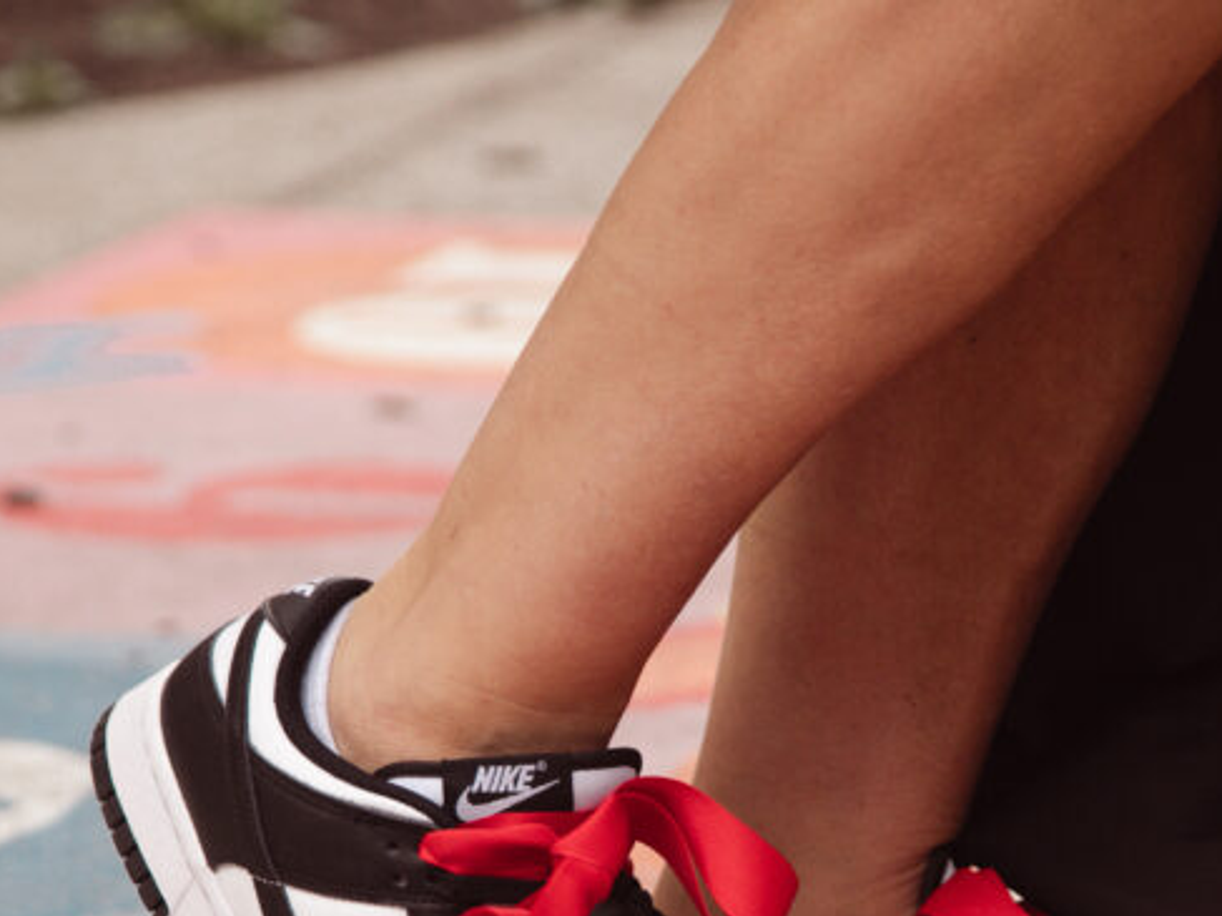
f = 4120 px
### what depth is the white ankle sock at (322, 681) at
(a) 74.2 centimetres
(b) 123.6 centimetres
b

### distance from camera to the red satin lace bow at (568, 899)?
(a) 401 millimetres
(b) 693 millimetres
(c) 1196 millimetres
c

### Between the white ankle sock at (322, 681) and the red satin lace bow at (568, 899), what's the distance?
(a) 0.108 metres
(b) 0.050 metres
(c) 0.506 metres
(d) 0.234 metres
a

